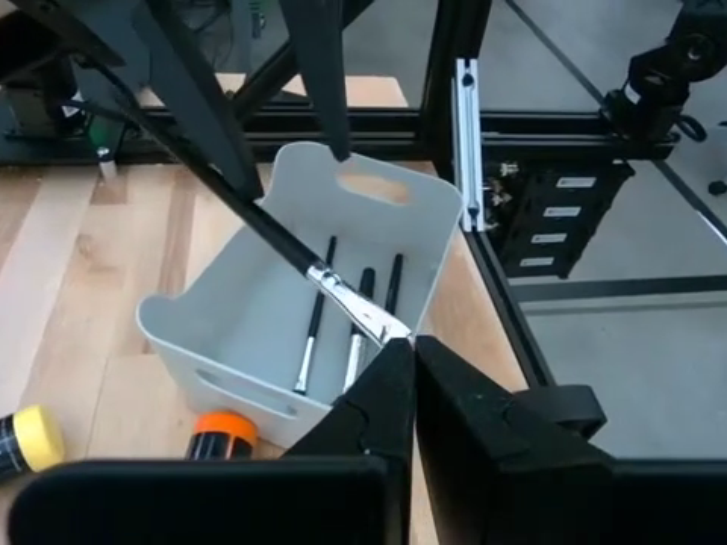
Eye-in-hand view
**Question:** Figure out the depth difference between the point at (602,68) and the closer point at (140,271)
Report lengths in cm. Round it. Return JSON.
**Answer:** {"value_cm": 243}

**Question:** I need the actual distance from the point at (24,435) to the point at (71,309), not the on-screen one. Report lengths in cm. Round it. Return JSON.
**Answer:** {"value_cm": 12}

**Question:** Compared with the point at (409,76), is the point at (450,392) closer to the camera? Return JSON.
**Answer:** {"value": true}

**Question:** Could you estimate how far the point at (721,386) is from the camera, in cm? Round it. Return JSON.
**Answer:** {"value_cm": 137}

